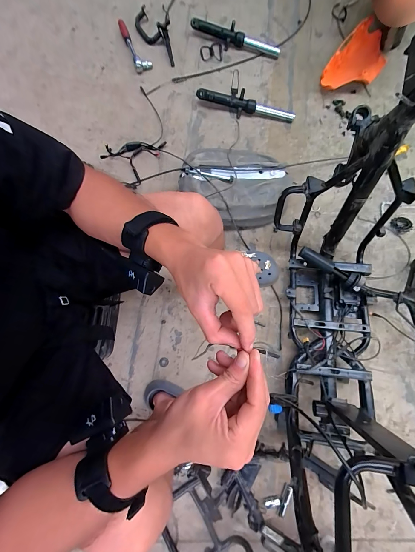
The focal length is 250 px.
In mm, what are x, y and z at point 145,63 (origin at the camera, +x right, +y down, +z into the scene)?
(-213, -731, 862)

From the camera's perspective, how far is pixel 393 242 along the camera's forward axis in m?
0.817

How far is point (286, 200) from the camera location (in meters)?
0.849

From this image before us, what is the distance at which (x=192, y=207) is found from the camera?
355mm

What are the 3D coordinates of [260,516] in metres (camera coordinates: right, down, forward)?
(0.133, 0.606, 0.631)

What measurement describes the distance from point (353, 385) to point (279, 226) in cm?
51.9

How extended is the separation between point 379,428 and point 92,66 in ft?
4.344

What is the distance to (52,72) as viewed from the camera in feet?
2.952

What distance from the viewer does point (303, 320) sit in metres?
0.709

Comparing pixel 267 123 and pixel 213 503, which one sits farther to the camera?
pixel 267 123

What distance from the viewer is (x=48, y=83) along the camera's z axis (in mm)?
891

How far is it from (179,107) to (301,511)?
1.104 meters

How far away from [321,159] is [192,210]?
0.678 m

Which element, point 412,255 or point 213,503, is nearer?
point 213,503

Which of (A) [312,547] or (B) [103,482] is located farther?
(A) [312,547]

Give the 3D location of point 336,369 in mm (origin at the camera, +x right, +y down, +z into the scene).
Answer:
(335, 243, 652)

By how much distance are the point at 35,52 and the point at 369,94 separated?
1209 millimetres

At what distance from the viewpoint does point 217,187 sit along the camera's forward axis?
756mm

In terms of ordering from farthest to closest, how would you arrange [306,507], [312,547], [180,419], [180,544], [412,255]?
[412,255] > [180,544] > [306,507] > [312,547] > [180,419]

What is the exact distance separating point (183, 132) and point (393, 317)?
2.960 ft

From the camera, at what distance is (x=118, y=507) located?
0.242 meters

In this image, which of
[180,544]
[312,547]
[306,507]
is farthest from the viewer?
[180,544]

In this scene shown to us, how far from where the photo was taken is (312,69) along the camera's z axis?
2.803 ft
